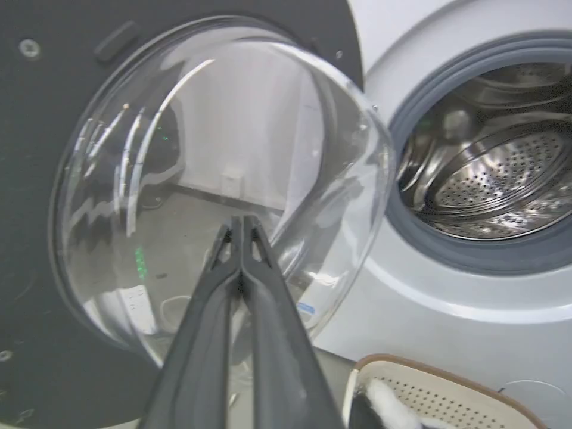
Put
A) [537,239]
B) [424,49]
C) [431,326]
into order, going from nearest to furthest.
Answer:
[424,49], [537,239], [431,326]

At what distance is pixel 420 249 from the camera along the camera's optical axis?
51.9cm

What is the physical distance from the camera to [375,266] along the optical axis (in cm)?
54.8

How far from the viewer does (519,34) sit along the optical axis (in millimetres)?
360

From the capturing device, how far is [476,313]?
52.4cm

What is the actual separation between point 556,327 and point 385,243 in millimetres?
281

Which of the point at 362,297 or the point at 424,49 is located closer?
the point at 424,49

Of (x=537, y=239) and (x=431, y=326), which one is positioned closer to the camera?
(x=537, y=239)

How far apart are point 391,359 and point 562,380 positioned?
291 millimetres

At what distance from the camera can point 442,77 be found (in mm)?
401

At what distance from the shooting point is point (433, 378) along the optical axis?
526 millimetres

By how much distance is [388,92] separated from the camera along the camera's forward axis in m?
0.427

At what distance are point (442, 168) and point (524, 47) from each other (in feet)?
1.346

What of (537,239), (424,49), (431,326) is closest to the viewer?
(424,49)

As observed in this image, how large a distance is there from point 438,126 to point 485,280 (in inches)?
15.19

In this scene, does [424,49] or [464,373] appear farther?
[464,373]

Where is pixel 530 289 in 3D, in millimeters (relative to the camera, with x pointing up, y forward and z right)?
(-118, 487, 381)

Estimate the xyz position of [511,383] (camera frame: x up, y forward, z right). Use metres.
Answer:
(-0.305, 0.558, 0.406)

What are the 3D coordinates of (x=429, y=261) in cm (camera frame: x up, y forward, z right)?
(-7.9, 52.2, 24.0)

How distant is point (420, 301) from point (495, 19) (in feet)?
1.404

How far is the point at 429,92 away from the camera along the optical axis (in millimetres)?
413

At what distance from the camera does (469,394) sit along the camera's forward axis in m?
0.514

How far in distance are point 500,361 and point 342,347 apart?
0.277 m
